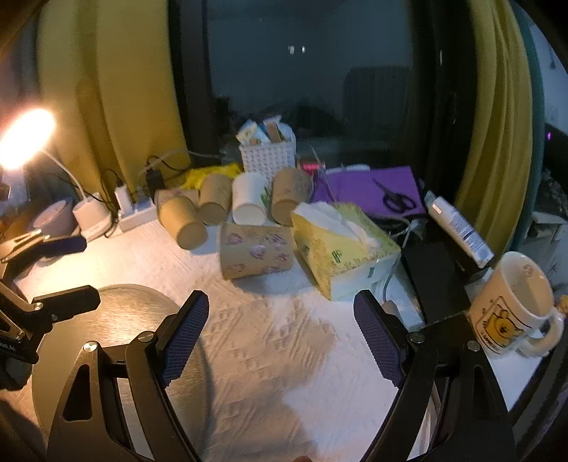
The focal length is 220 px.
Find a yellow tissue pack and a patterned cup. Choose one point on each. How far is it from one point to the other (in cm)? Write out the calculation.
Yellow tissue pack: at (341, 245), depth ≈ 22.3 cm
Patterned cup: at (256, 251), depth ≈ 24.2 cm
Difference across the image ≈ 9.1 cm
Depth difference = 24.2 − 22.3 = 1.9 cm
Distance = √(difference across the image² + depth difference²) = √(9.1² + 1.9²) = 9.3 cm
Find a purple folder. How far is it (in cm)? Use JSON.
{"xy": [369, 192], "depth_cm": 36.3}
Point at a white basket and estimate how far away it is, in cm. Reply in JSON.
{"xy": [268, 156], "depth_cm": 38.4}
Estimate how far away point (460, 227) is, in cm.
22.5
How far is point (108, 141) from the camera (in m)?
0.354
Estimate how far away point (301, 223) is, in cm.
27.2
